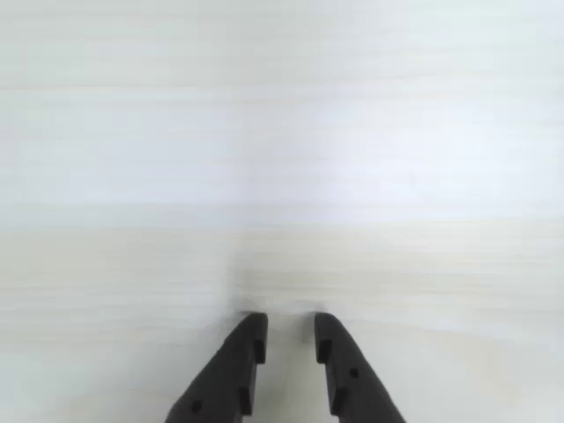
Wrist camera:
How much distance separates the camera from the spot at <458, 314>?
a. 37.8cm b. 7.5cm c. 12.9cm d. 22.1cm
c.
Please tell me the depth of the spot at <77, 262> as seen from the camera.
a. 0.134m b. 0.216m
a.
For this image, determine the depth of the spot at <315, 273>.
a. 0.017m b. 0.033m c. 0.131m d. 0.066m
c.
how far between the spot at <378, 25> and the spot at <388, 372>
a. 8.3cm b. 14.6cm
b.
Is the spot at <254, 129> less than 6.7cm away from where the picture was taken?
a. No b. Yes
a.
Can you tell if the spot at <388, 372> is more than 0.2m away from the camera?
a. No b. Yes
a.
